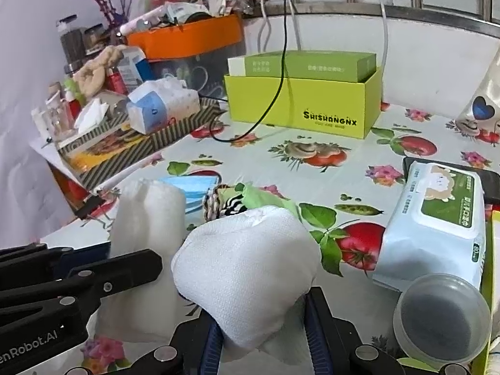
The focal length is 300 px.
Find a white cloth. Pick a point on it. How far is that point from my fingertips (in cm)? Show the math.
Where the fingertips would meet: at (264, 301), depth ≈ 12.9 cm
White cloth: at (245, 266), depth ≈ 10.3 cm
Forward = object depth − fingertip depth = 10.3 − 12.9 = -2.6 cm
Right of the fingertips ≈ -0.7 cm
Down from the fingertips ≈ -2.0 cm
Straight-line distance = √(forward² + right² + down²) = √((-2.6)² + (-0.7)² + (-2.0)²) = 3.4 cm
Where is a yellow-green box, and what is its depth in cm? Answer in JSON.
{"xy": [345, 109], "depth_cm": 44.2}
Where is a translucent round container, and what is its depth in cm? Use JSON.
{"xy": [442, 319], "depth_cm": 16.3}
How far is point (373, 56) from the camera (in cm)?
46.3
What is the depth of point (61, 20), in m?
0.686
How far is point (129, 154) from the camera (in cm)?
48.8
